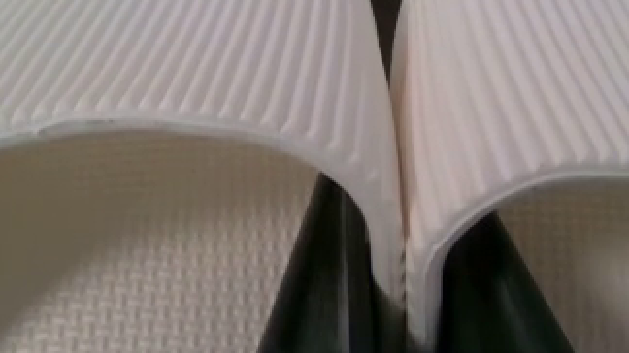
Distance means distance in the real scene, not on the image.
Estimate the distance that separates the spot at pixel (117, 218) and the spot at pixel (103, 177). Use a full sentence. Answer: The distance from the spot at pixel (117, 218) to the spot at pixel (103, 177) is 1.0cm.
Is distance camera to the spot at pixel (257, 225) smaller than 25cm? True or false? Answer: true
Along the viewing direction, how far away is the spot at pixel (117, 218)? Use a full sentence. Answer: The camera sees the spot at pixel (117, 218) at a depth of 14.8cm.
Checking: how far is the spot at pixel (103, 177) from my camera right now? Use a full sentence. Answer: The depth of the spot at pixel (103, 177) is 14.9cm.
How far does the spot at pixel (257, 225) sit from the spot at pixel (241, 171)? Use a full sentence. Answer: The Euclidean distance from the spot at pixel (241, 171) to the spot at pixel (257, 225) measures 1.5cm.
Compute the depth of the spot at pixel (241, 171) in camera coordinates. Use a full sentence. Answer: The distance between the lens and the spot at pixel (241, 171) is 14.8cm.
